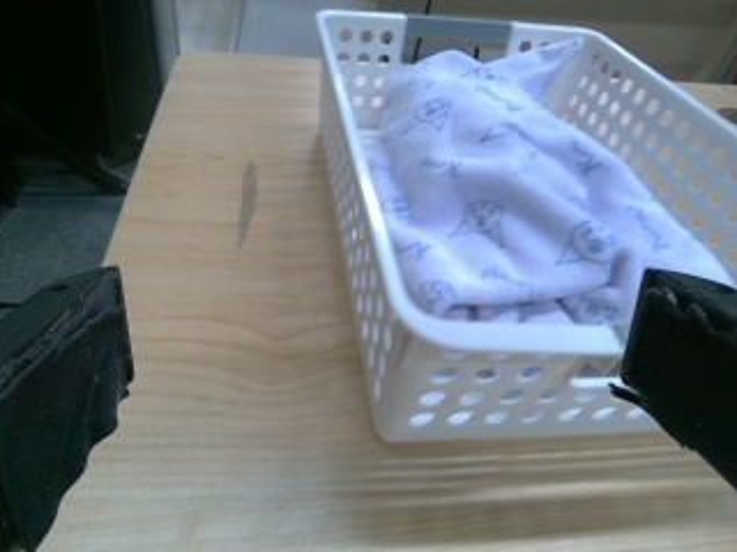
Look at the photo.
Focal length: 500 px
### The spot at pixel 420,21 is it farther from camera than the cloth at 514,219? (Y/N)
Y

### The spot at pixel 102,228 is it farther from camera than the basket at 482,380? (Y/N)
Y

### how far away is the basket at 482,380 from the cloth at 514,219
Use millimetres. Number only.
92

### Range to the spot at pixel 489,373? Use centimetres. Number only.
16.9

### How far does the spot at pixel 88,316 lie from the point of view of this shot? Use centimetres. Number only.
7.1

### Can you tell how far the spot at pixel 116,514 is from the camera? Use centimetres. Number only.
16.5

